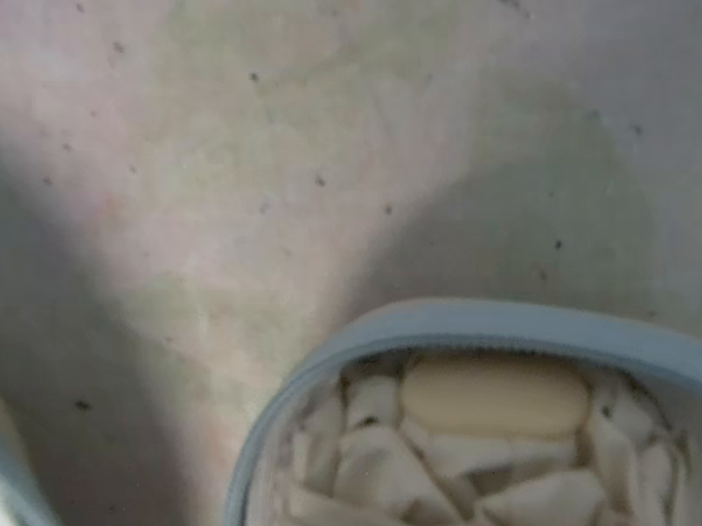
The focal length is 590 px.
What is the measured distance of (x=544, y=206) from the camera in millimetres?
83

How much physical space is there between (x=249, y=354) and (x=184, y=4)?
4.8 cm

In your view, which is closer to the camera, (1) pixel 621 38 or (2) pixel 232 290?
(1) pixel 621 38

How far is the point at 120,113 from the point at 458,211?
1.97 inches

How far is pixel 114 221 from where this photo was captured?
97 millimetres

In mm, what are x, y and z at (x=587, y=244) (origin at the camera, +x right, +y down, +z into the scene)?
(35, -3, 83)

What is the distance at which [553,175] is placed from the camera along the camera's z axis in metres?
0.081

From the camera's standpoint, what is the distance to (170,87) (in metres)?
0.090

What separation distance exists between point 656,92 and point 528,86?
1.7 centimetres

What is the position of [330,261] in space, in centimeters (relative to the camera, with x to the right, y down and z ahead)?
(-0.2, 0.0, 9.1)

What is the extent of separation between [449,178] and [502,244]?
12mm

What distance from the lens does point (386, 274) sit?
90 mm

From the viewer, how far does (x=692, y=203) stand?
78mm

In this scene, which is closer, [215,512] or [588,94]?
[588,94]

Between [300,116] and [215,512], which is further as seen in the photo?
[215,512]

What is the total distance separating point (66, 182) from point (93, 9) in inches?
0.92

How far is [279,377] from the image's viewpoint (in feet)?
0.322

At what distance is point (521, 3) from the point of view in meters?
0.076

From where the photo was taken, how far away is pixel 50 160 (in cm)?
9.6

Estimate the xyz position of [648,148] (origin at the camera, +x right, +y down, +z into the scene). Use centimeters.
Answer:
(4.2, -1.5, 7.7)

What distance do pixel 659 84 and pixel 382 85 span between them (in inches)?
1.50
